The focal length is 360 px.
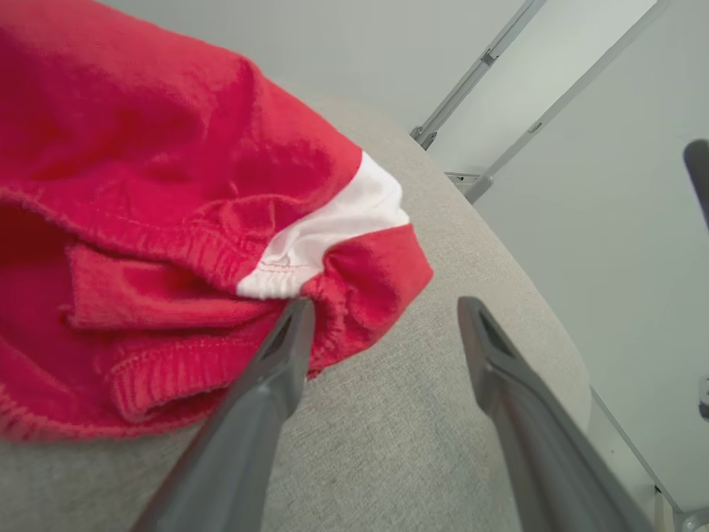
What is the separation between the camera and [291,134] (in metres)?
0.139

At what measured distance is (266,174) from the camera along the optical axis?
0.139 meters

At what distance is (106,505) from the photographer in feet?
0.357

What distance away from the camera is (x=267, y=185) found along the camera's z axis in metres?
0.140

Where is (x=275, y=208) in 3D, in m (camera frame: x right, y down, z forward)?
(-0.028, -0.020, 0.135)

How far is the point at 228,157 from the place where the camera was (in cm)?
13.6

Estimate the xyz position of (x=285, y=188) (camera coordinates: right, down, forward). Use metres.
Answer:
(-0.025, -0.029, 0.140)

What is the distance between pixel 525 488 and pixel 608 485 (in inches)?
0.54

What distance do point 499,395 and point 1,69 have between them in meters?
0.150

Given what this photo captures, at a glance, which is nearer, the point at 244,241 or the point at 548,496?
the point at 548,496

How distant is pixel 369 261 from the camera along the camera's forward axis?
0.134 m

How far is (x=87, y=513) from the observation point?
106 mm

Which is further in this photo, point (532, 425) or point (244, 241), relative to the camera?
point (244, 241)

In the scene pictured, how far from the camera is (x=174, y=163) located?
0.131 m

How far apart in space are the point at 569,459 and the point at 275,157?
12.7 cm

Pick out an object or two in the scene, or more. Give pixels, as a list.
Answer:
- garment [143, 206]
